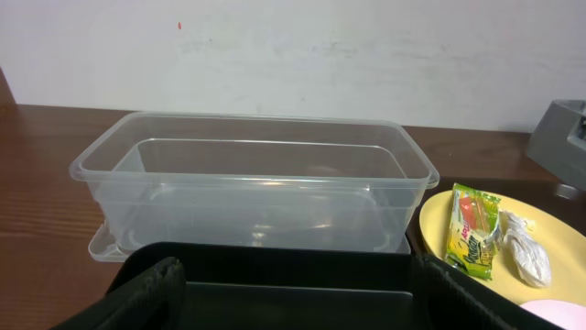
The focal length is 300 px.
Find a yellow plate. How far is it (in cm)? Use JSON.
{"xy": [562, 241], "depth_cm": 33.3}
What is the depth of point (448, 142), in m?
0.564
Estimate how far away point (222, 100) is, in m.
0.596
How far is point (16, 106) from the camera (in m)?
0.600
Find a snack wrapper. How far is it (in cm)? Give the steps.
Position in the image: (474, 236)
Endpoints: (449, 228), (501, 235)
Apparent span = √((501 − 449)² + (235 − 228)²) = 52 px
True span ≈ 6.1 cm
Depth = focal length × true span / apparent span = 300 × 6.1 / 52 = 35.2 cm
